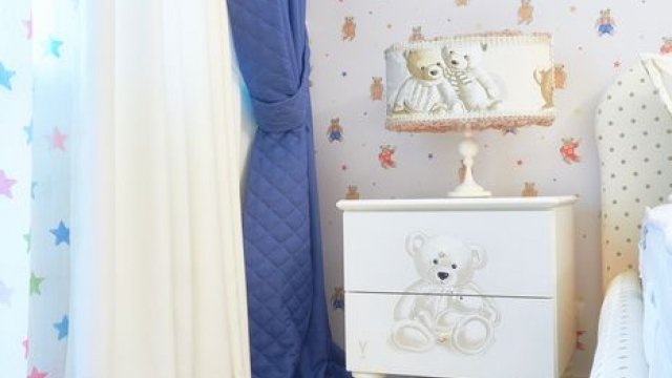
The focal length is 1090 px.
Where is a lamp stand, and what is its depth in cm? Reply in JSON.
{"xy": [468, 176], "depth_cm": 239.7}
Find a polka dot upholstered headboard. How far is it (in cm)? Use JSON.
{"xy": [631, 164], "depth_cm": 236.1}
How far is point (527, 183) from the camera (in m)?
2.542
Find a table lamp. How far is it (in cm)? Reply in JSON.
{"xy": [469, 88], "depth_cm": 223.1}
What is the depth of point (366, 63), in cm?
267.8
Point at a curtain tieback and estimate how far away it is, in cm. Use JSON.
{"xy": [282, 111], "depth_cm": 243.9}
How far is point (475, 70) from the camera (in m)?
2.223
